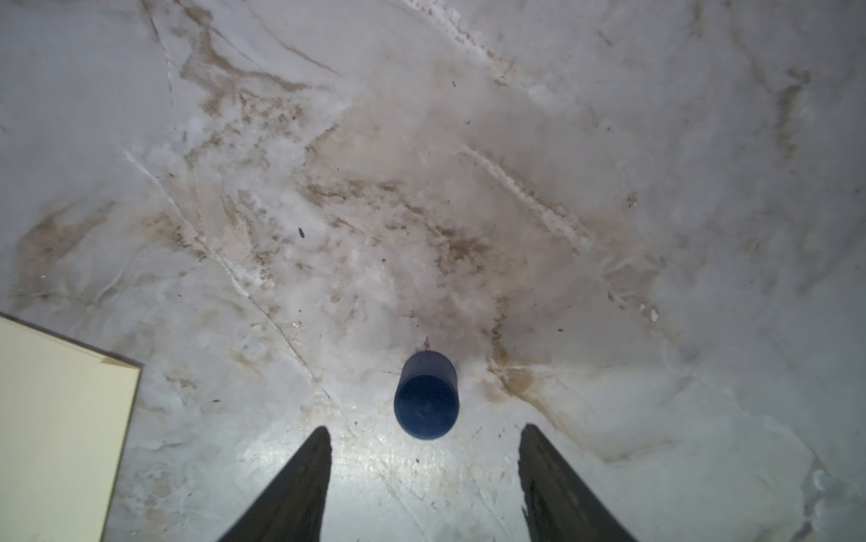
Input: Current distance from fingertips to the small blue cap?
(1) 0.033m
(2) 0.019m
Output: (2) 0.019m
